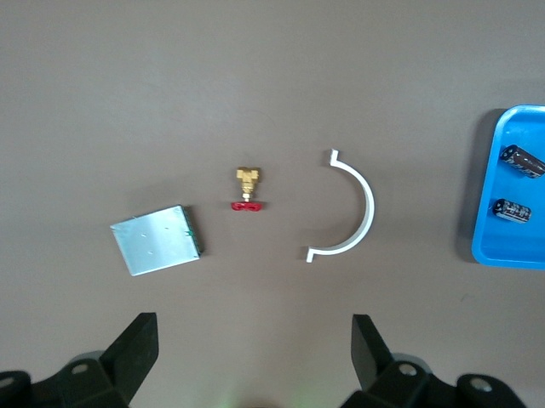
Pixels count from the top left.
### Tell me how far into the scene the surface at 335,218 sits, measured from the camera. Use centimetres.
58.3 centimeters

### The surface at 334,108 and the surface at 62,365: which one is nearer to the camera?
The surface at 334,108

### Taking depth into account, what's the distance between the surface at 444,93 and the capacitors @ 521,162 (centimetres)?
16.4 centimeters

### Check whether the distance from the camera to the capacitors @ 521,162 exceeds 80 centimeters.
No

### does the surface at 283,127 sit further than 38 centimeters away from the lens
Yes

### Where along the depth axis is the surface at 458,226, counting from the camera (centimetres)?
57.5 centimeters

